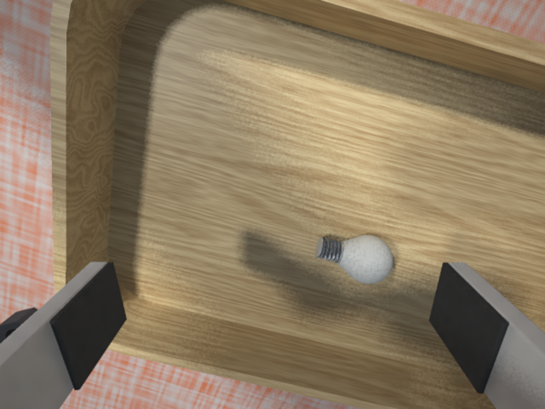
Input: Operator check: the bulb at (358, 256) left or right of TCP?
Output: Right
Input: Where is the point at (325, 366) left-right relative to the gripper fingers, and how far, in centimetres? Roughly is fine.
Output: Right: 3cm
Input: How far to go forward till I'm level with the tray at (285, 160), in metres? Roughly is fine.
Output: 0.07m
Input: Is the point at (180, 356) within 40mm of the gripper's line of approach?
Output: No
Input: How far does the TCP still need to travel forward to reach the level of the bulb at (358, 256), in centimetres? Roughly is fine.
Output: 5cm
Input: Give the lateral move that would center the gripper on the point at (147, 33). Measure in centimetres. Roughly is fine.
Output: Left: 6cm
